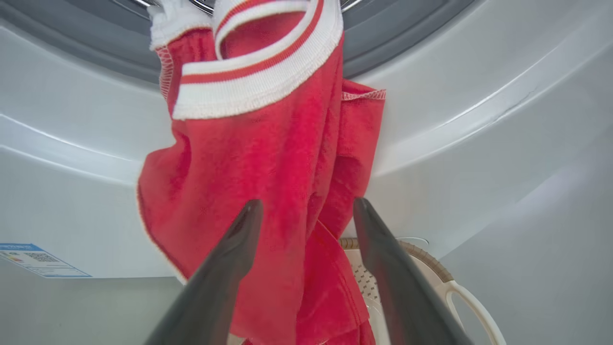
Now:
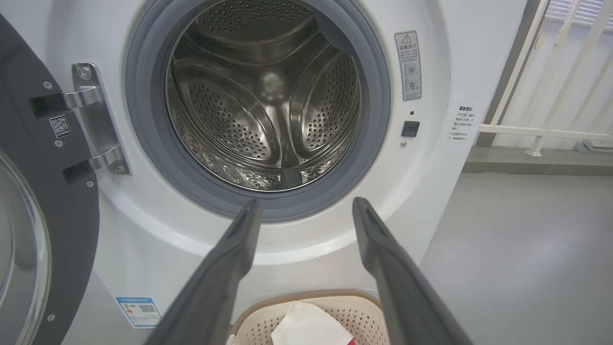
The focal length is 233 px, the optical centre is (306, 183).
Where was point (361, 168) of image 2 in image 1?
out of view
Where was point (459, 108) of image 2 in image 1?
out of view
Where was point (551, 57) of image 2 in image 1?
out of view
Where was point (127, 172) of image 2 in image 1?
out of view
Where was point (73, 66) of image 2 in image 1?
out of view
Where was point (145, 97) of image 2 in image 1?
out of view
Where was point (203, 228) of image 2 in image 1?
[66, 119]
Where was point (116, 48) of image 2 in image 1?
out of view
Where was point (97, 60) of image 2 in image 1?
out of view
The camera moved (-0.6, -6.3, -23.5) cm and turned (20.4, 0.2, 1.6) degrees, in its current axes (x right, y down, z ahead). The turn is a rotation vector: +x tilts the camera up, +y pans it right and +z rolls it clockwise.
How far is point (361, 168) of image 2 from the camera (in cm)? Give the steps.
Match in image 1: out of view, so can't triangulate
Estimated depth: about 36.9 cm
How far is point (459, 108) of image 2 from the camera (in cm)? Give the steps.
Match in image 1: out of view, so can't triangulate
Estimated depth: about 30.2 cm
